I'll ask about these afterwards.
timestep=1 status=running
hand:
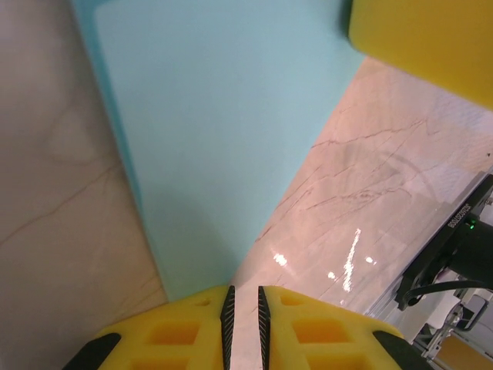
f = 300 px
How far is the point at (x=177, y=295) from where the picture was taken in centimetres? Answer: Approximately 7.9 cm.
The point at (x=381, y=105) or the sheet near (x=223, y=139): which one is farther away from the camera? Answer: The point at (x=381, y=105).
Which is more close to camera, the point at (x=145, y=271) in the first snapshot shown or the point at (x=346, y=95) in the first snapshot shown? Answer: The point at (x=145, y=271) in the first snapshot shown.
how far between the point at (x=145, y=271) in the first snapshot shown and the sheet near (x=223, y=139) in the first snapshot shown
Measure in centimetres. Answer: Approximately 3.4 cm.
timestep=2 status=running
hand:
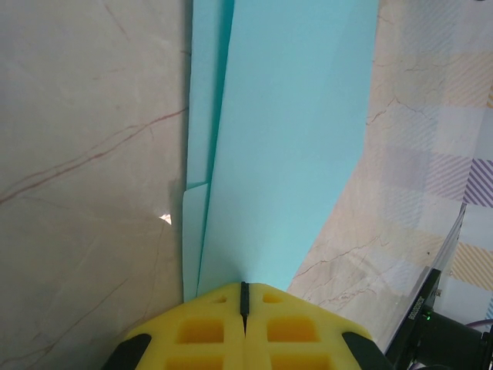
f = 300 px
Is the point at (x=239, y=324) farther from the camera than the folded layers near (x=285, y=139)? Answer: Nope.
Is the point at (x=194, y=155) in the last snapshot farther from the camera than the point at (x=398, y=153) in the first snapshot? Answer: Nope.
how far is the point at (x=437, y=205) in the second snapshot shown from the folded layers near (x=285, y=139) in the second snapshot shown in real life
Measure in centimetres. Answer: Approximately 31.8 cm.
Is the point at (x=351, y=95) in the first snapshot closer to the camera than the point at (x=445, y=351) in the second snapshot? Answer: Yep.
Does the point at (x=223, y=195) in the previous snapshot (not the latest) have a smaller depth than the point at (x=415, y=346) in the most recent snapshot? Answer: Yep.
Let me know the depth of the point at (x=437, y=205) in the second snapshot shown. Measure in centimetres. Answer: Approximately 33.3 cm.
